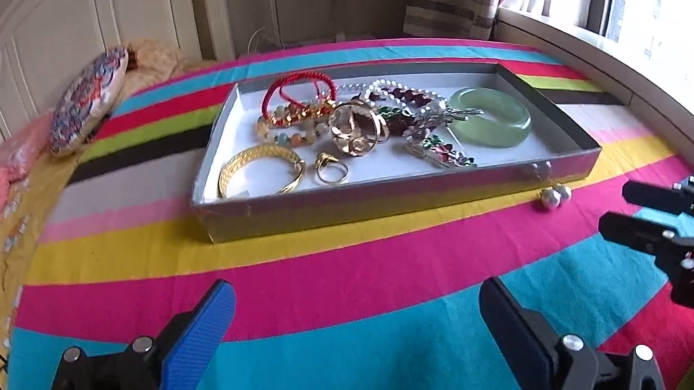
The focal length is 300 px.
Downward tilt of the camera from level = 44°
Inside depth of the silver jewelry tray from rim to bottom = 0.03 m
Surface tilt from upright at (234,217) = 1°
